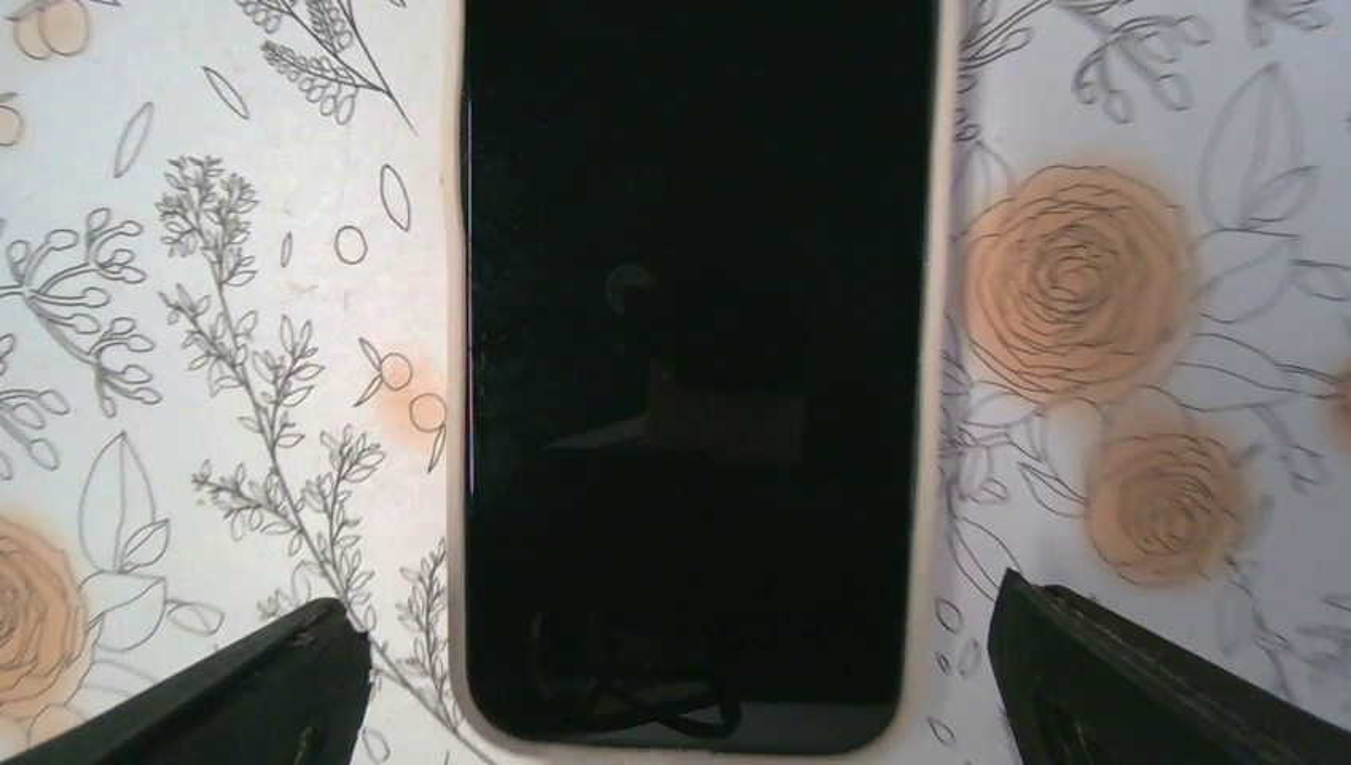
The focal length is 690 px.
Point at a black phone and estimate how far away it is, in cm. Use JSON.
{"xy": [697, 134], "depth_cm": 10.9}
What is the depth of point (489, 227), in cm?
11.3
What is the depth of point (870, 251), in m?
0.110
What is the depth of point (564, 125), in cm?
11.0
